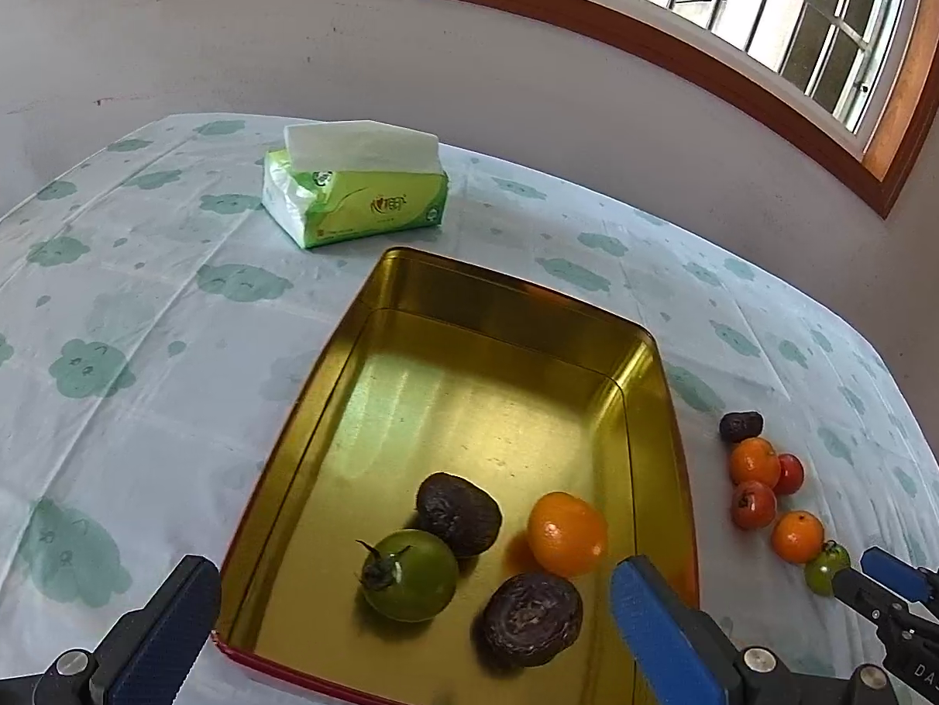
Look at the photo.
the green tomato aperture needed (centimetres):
3.6
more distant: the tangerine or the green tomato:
tangerine
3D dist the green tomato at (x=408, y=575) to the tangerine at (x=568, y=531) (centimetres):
7.4
